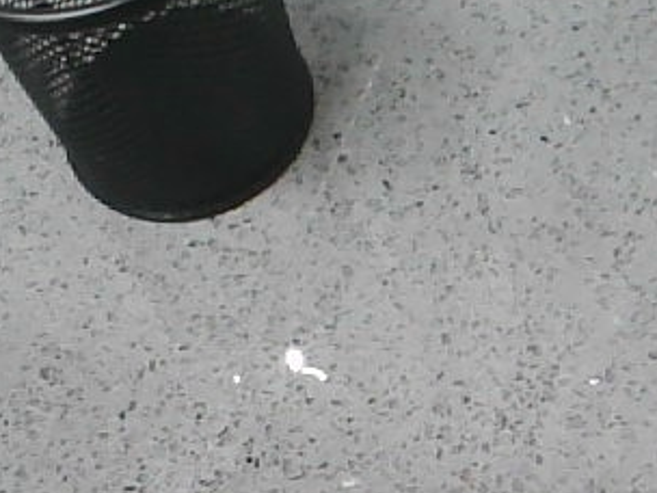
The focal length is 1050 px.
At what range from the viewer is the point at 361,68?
0.348m

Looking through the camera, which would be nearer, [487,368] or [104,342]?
[487,368]

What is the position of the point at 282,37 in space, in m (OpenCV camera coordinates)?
(-0.013, -0.059, 0.310)

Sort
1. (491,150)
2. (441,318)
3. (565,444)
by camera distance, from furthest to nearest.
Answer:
(491,150) → (441,318) → (565,444)

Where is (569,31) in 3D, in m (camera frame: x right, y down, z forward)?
(0.077, -0.068, 0.343)

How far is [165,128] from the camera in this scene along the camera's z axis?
29.2 centimetres

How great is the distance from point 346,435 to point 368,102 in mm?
112

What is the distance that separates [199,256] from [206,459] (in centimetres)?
6.5

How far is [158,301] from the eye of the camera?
1.040ft

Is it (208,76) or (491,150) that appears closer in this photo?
(208,76)

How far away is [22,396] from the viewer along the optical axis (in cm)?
30.8

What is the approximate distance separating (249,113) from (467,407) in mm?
103

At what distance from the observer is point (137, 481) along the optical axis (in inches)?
11.41

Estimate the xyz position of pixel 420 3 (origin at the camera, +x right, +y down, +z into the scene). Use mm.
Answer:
(30, -80, 358)

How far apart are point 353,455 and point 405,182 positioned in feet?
0.287

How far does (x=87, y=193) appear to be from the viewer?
34.0 centimetres

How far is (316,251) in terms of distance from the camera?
317 mm

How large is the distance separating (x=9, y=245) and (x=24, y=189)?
0.021m

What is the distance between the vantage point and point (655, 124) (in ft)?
1.053

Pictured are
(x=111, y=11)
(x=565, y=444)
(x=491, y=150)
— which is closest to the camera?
(x=111, y=11)

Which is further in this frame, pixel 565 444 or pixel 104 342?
pixel 104 342

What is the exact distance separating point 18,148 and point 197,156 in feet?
0.259

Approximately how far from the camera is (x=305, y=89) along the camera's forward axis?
0.337m
